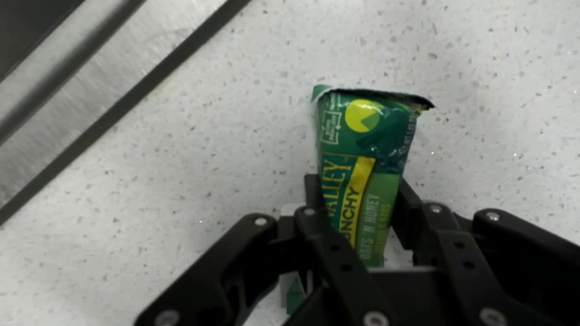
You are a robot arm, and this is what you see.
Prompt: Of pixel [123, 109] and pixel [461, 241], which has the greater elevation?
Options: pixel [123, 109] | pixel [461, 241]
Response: pixel [461, 241]

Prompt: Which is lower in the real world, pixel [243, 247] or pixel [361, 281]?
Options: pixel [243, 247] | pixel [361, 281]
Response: pixel [243, 247]

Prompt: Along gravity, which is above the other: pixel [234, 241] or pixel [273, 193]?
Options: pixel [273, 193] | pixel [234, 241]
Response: pixel [234, 241]

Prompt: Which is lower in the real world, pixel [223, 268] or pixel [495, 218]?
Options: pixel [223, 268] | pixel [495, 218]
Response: pixel [495, 218]

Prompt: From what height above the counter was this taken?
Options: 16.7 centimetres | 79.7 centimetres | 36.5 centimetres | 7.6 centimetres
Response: 16.7 centimetres

